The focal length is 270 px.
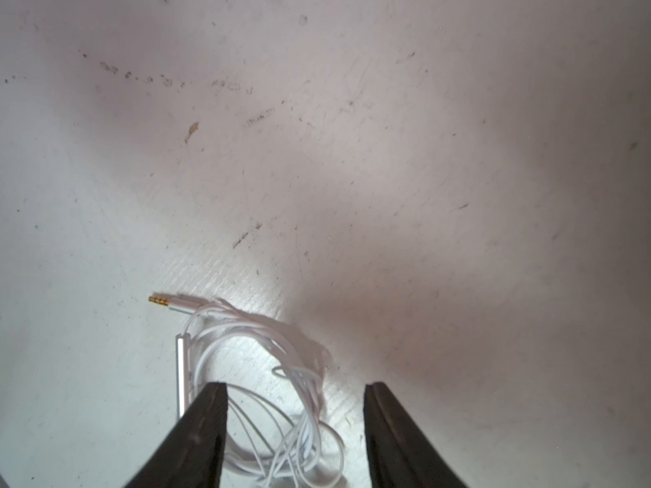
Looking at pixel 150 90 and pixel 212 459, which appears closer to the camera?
pixel 212 459

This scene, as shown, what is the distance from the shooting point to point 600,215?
11.5cm

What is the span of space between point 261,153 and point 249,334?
0.083 metres

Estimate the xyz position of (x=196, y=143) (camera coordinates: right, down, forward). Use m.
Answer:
(-0.066, -0.048, 0.133)

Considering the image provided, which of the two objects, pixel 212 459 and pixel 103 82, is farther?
pixel 103 82

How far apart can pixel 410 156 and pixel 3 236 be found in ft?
0.780

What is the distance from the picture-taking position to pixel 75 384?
146 mm

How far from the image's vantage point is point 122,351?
142 millimetres

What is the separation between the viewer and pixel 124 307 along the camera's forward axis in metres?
0.141

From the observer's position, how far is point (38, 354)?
14.9 cm

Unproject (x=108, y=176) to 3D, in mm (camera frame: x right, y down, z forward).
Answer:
(-120, -35, 140)

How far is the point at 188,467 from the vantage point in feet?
0.202

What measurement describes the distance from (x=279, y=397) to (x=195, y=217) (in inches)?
3.68

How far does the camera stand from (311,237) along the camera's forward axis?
0.421 ft

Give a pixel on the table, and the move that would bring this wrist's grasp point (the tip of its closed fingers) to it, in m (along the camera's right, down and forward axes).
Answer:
(388, 147), offset (0.036, -0.090, 0.028)

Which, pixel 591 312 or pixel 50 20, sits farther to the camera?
pixel 50 20

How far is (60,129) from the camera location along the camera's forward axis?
0.468 ft

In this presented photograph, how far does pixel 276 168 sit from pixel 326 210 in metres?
0.031
